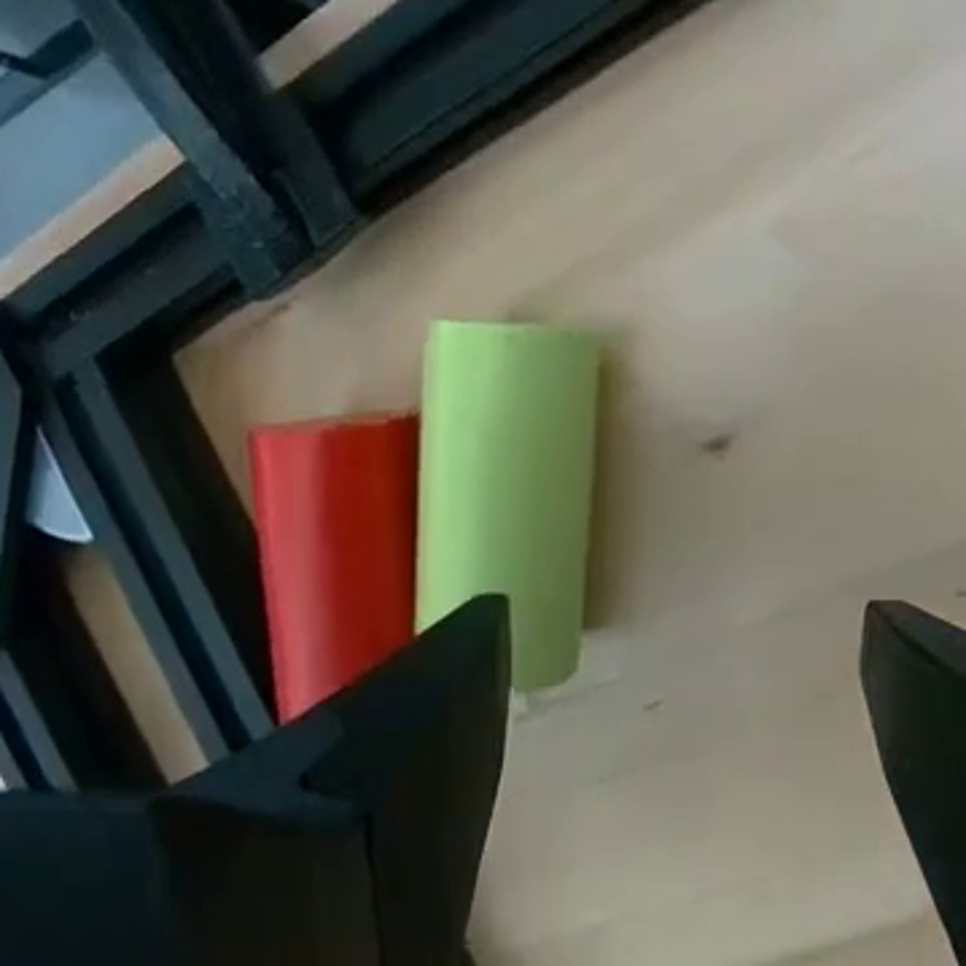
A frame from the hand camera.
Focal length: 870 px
where's the green block at pixel (504,496) from the tool tip, lateral vertical and depth
(Unit: cm) 2.4 to the left; 0.6 up; 3.7 forward
So if I just push forward from here, do I pass within 3 centimeters of the red block at pixel (332,550)? No
find the forward offset of the red block at pixel (332,550) from the fingertips along the approach axis
(Unit: cm) Number only. 4.2
